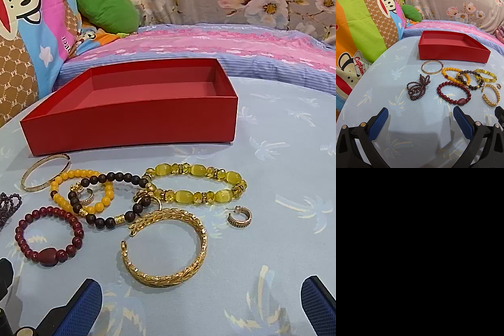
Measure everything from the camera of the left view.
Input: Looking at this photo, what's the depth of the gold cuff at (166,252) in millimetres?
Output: 156 millimeters.
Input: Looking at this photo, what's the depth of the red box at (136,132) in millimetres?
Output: 253 millimeters.
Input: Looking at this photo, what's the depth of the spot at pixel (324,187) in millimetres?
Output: 190 millimeters.
